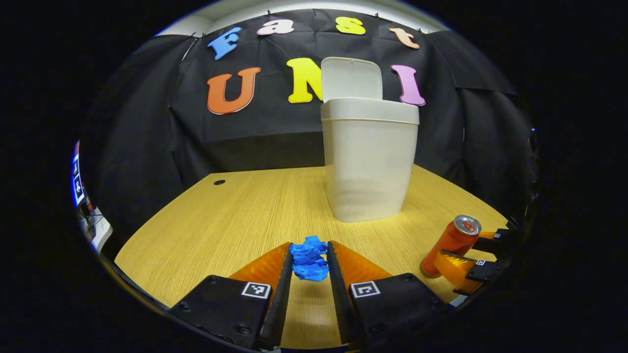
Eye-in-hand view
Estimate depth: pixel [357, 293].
Pixel [357, 293] sits about 5.7 centimeters away.
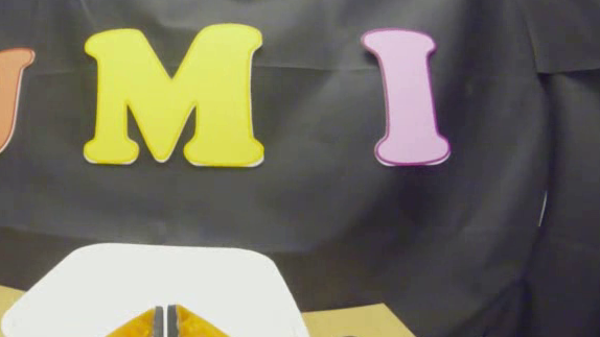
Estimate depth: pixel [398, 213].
Pixel [398, 213] sits about 66.6 centimeters away.
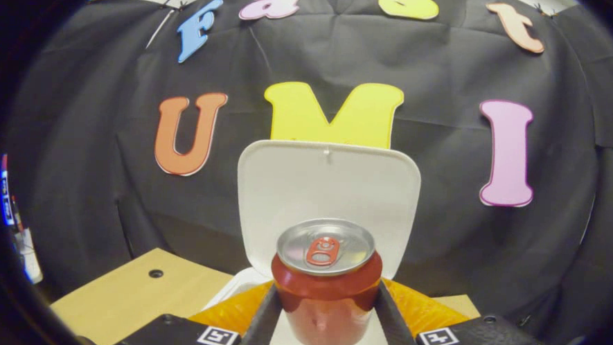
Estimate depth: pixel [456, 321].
Pixel [456, 321] sits about 6.3 centimeters away.
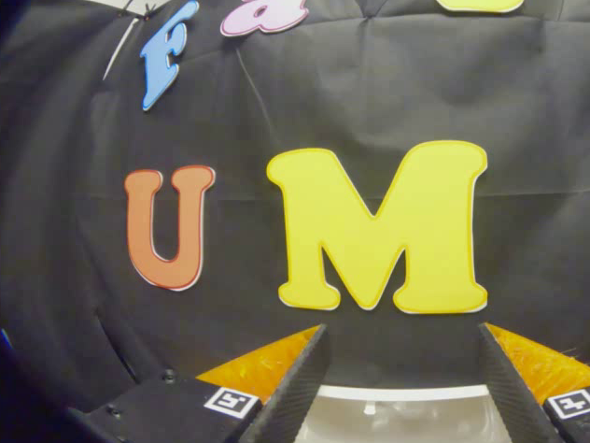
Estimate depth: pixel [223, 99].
Pixel [223, 99] sits about 57.6 centimeters away.
